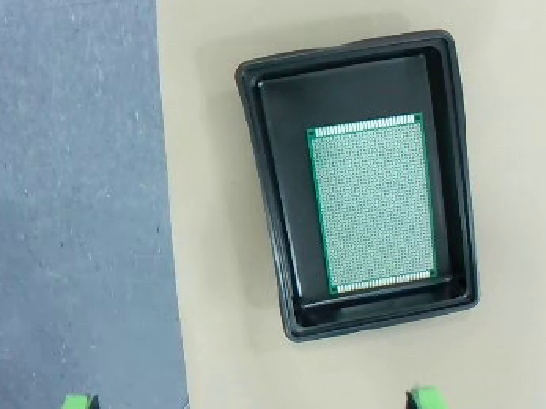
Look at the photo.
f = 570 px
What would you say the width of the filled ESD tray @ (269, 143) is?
About 133mm
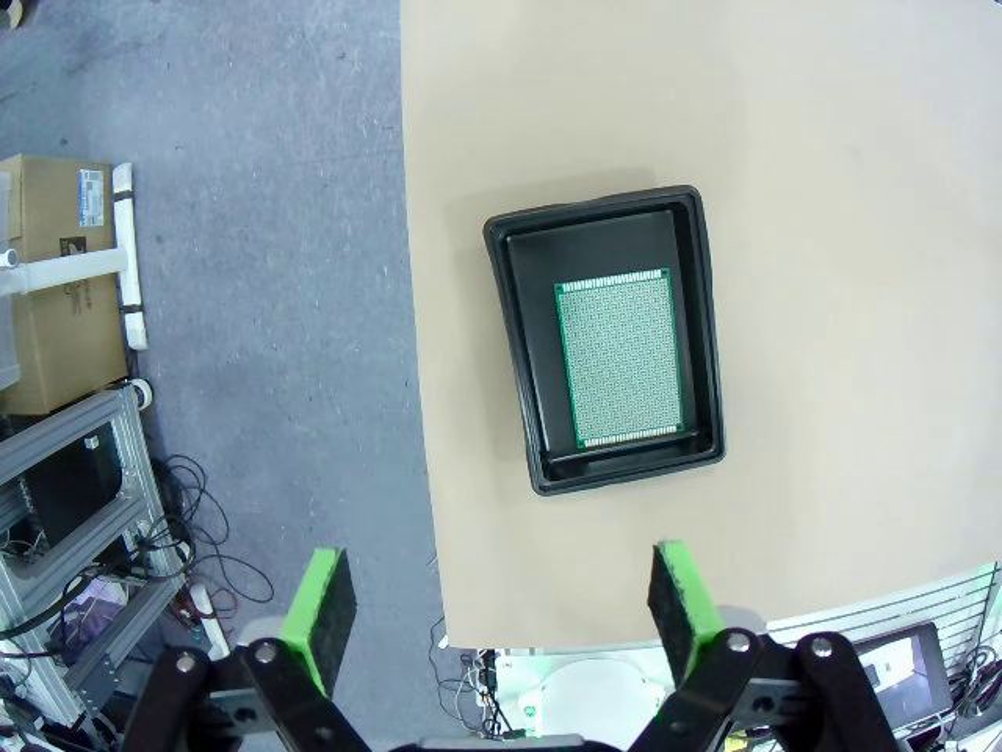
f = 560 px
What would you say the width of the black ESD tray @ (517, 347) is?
About 133mm
